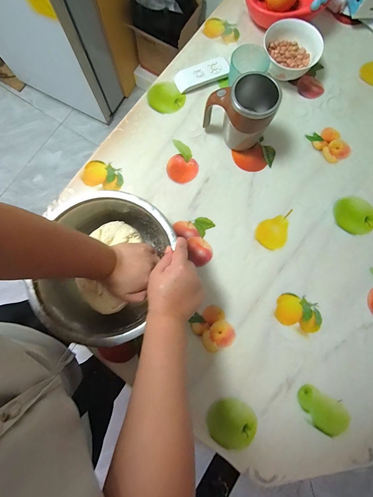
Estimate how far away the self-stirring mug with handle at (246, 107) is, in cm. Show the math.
Edges: (269, 75), (226, 145)
Real size ≈ 16.3 cm
Size in pixels = √((269 - 226)² + (145 - 75)²) = 82 px
Focal length ≈ 250 px
Distance = focal length × real size / size in pixels = 250 × 16.3 / 82 = 49.7 cm
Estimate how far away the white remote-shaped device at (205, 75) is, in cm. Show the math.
Edges: (175, 84), (228, 64)
Real size ≈ 13.5 cm
Size in pixels = √((228 - 175)² + (84 - 64)²) = 57 px
Distance = focal length × real size / size in pixels = 250 × 13.5 / 57 = 59.2 cm
